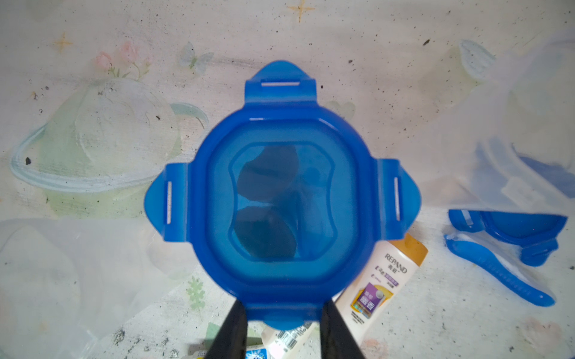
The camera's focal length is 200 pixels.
Input: Hey, how wide's the blue lid near (284, 202), in inches?
Output: 3.4
Input: If I'm looking through this camera, how far away is the blue lid near (284, 202), in inches?
Output: 3.5
